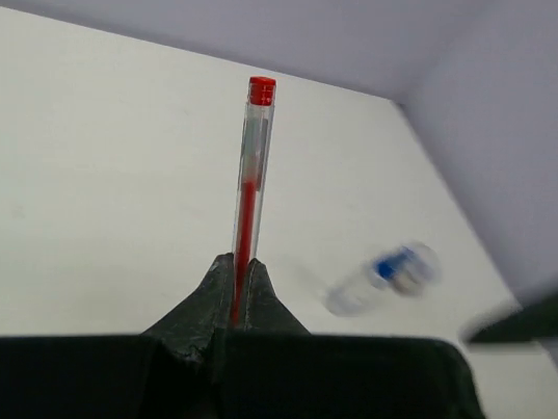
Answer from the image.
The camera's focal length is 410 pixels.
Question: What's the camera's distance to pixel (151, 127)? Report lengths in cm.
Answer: It's roughly 51.7 cm from the lens.

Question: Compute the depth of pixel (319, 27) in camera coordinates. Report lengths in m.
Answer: 0.746 m or so.

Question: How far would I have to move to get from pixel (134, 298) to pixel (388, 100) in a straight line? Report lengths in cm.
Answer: I'd say 75.9 cm.

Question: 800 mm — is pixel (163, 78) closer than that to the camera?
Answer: yes

